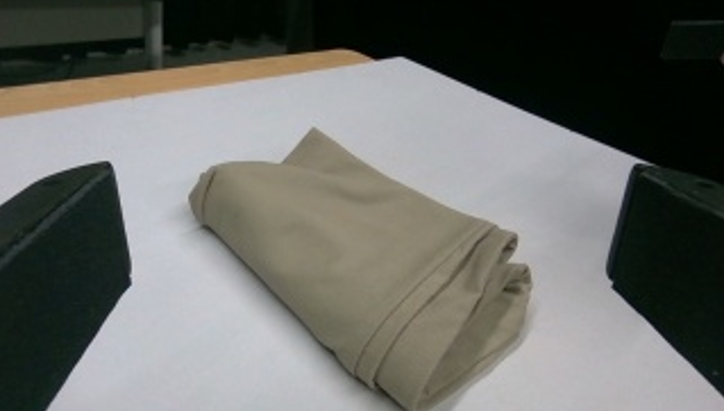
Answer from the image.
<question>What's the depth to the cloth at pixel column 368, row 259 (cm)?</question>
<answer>Roughly 25.4cm.</answer>
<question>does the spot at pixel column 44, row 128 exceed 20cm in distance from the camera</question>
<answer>Yes</answer>
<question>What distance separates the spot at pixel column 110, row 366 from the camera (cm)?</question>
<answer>Approximately 20.1cm.</answer>
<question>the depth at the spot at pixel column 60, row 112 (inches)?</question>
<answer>Maybe 14.9in.</answer>
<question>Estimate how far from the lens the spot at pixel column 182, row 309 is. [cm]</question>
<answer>It's 23.7cm away.</answer>
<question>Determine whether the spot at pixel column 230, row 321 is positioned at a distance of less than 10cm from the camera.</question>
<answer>No</answer>
